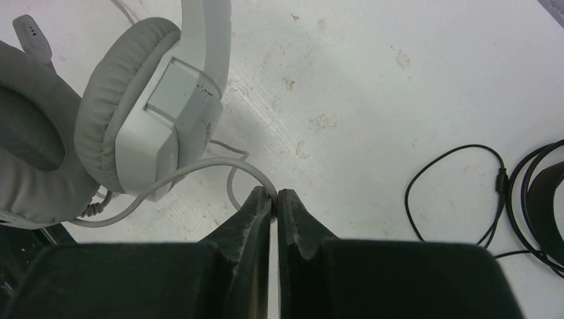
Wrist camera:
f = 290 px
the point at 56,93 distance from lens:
18 cm
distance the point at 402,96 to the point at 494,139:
14 cm
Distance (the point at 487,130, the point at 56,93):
48 cm
